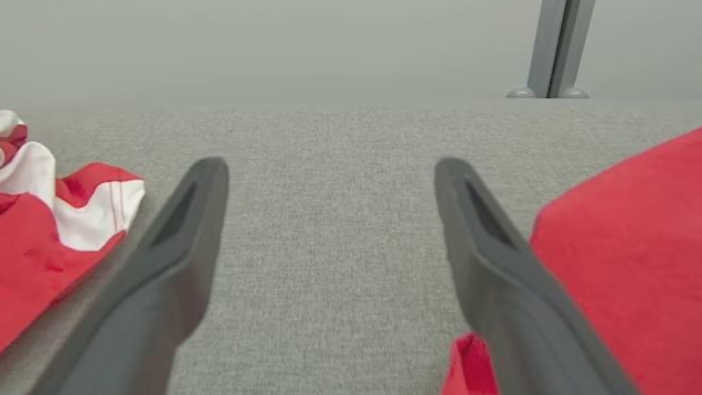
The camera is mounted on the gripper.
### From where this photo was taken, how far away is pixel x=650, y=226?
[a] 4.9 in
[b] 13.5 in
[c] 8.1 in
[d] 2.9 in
c

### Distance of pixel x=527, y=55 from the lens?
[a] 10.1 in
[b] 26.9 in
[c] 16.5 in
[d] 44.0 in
b

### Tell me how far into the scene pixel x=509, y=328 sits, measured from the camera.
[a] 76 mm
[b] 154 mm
a

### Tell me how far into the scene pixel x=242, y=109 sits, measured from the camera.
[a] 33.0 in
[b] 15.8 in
b

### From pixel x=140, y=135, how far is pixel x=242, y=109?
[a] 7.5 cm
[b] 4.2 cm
a

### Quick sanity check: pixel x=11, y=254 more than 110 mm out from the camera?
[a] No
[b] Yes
b

